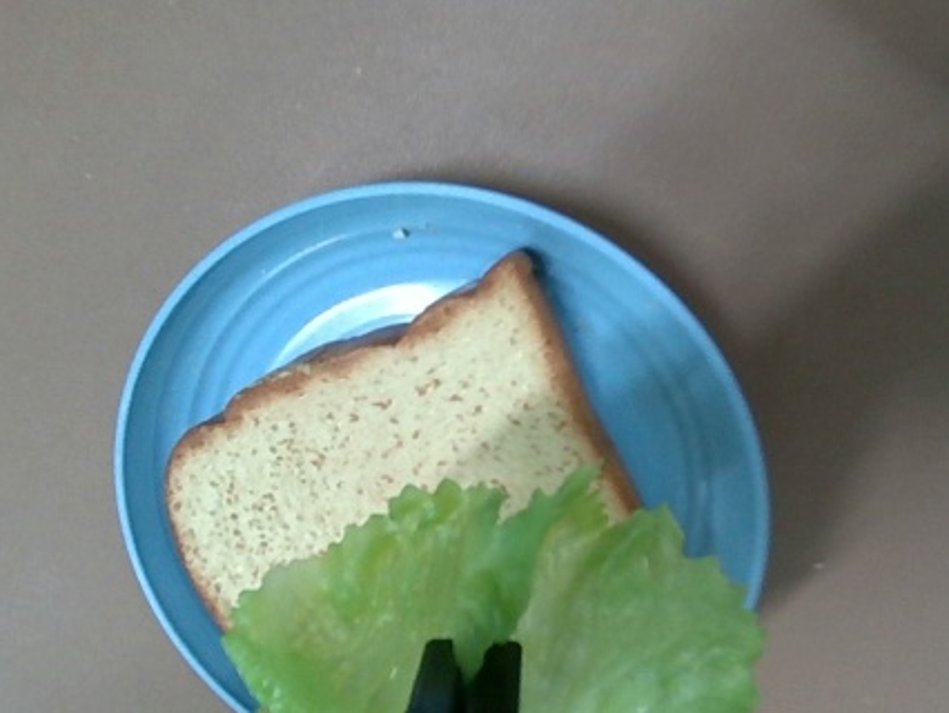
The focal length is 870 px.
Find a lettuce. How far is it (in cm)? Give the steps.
Location: (640, 638)
Edges: (229, 628), (757, 624)
Size in the image = √((757 - 229)² + (628 - 624)²) = 528 px
Physical size ≈ 10.5 cm
Distance from the camera = focal length · physical size / size in the image = 870 · 10.5 / 528 = 17.3 cm
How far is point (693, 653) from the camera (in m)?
0.168
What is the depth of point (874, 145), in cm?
23.7
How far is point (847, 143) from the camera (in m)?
0.237
